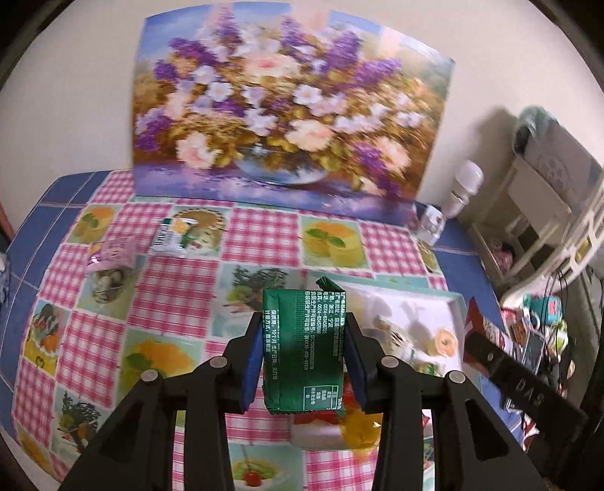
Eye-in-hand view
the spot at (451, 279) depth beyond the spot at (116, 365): 203 mm
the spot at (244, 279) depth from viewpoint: 336 mm
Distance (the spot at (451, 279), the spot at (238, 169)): 481 mm
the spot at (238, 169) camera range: 393 mm
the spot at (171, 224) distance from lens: 336 mm
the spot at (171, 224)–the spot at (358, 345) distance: 354 mm
